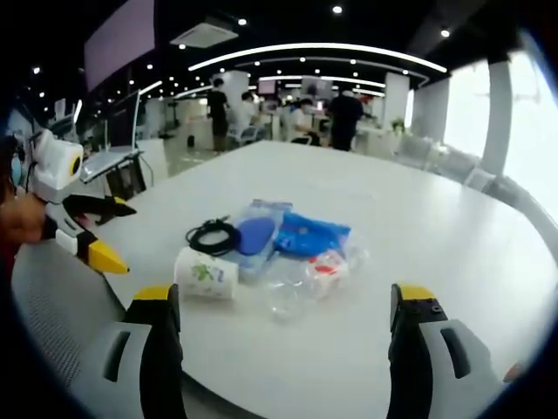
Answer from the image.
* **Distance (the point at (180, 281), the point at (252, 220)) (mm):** 218
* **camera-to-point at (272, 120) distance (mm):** 3511
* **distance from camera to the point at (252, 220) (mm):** 398
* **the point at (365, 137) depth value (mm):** 2740
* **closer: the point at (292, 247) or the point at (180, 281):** point at (180, 281)
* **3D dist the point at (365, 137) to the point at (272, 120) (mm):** 1882
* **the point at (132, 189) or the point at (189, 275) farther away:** point at (132, 189)
